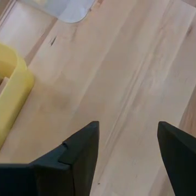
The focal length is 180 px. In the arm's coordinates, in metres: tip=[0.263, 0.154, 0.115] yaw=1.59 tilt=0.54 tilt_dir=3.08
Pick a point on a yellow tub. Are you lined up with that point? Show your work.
Yellow tub: at (0, 103)
Where the gripper would land: (119, 131)
Error right in the image ≈ -0.123 m
Error up in the image ≈ 0.027 m
Image right, in the arm's axes = (cos(yaw), sin(yaw)) = (cos(1.59), sin(1.59)) = (-0.019, 1.000)
Image up, in the arm's axes = (-sin(yaw), cos(yaw)) = (-1.000, -0.019)
Move = error right * image right + error up * image up = -0.123 * (-0.019, 1.000) + 0.027 * (-1.000, -0.019) = (-0.025, -0.124) m
Target = tip + move = (0.263, 0.154) + (-0.025, -0.124) = (0.238, 0.030) m
Length of the move = sqrt((-0.025)^2 + (-0.124)^2) = 0.126 m
Lined up (within 0.02 m)? 0.126 >= 0.02, so no
